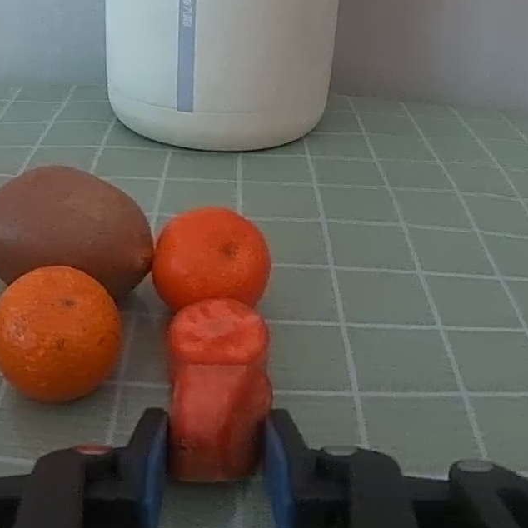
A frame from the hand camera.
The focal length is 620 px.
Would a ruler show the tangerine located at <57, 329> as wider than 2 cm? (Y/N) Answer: Y
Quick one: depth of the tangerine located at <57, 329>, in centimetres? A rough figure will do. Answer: About 16 cm
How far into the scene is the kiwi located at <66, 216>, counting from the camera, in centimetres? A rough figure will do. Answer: About 19 cm
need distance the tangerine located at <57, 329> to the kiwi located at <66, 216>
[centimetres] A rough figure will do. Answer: About 4 cm
